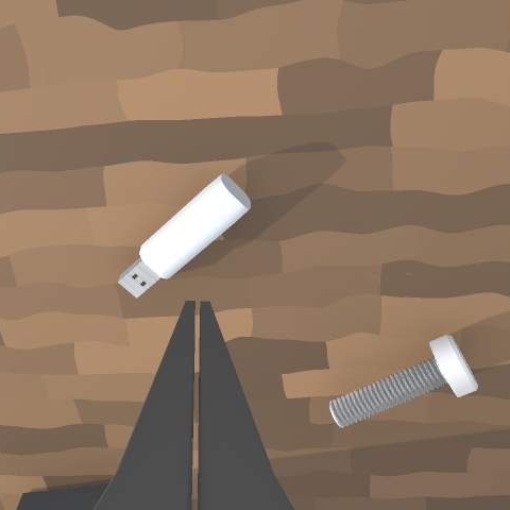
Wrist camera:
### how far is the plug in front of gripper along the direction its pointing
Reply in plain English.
Ignoring sideways offset, the plug is ahead of the fingertips along the gripper's axis by 0.045 m.

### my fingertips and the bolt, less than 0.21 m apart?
yes

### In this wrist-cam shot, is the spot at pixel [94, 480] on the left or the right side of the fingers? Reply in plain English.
To bring the tool in line with the spot at pixel [94, 480], nudge it left.

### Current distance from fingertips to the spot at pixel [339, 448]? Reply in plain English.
Measured at the fingertips, my distance to the spot at pixel [339, 448] is 0.120 m.

